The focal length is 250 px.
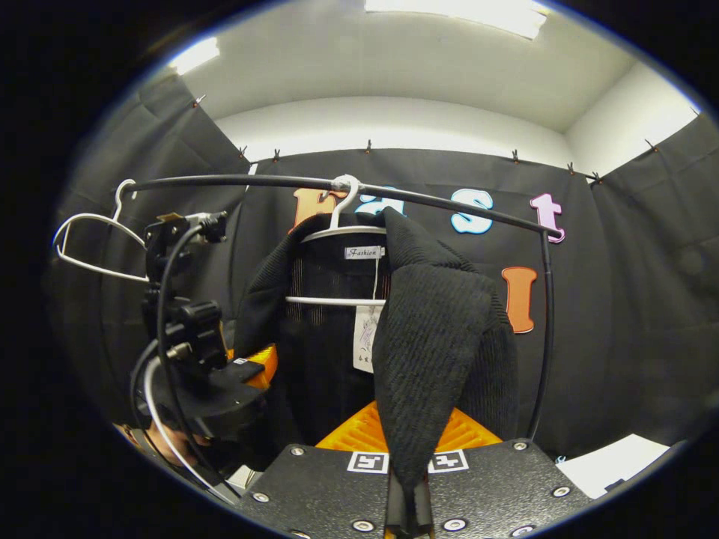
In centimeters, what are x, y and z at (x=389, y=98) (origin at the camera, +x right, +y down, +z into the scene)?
(19.6, -195.7, 180.3)

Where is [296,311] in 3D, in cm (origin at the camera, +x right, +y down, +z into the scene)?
(-8.6, 6.3, 30.8)

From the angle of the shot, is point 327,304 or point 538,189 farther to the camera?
point 538,189

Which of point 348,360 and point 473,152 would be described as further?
point 473,152

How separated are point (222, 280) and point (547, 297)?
120.2 centimetres

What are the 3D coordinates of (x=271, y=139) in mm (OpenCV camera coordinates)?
(-806, -1235, 1655)

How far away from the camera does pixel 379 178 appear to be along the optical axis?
112.7 centimetres

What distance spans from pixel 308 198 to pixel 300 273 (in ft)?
3.090

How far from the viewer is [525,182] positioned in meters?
0.946

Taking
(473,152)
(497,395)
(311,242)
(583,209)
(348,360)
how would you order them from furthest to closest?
(473,152) > (583,209) > (311,242) > (348,360) > (497,395)

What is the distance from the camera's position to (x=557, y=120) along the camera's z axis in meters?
1.476

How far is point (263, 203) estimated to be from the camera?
46.18 inches

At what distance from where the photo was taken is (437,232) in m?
0.972

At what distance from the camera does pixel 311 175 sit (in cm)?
121.2

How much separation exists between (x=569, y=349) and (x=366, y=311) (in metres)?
1.012

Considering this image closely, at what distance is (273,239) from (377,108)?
175.0 centimetres

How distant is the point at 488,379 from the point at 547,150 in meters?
2.658

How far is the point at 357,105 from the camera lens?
1.736 metres

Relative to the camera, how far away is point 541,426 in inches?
22.89

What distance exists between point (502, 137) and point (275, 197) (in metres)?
2.111

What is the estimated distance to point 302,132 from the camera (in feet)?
5.425

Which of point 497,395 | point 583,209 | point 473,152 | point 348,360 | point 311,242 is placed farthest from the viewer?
point 473,152
